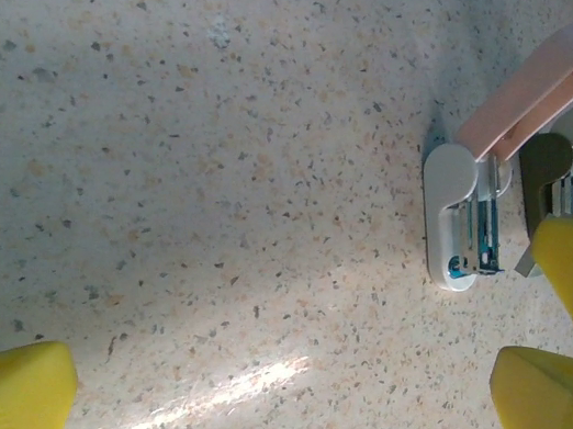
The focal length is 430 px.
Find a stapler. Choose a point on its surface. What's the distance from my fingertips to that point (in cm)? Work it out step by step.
Where the fingertips would meet: at (281, 368), depth ≈ 9.3 cm
Stapler: at (467, 173), depth ≈ 17.4 cm
Ahead = object depth - fingertip depth = 17.4 - 9.3 = 8.1 cm
Right of the fingertips ≈ 7.7 cm
Down from the fingertips ≈ -4.9 cm
Distance = sqrt(ahead^2 + right^2 + down^2) = sqrt(8.1^2 + 7.7^2 + (-4.9)^2) = 12.2 cm
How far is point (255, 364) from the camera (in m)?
0.148
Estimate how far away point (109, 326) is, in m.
0.124
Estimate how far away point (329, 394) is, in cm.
16.5
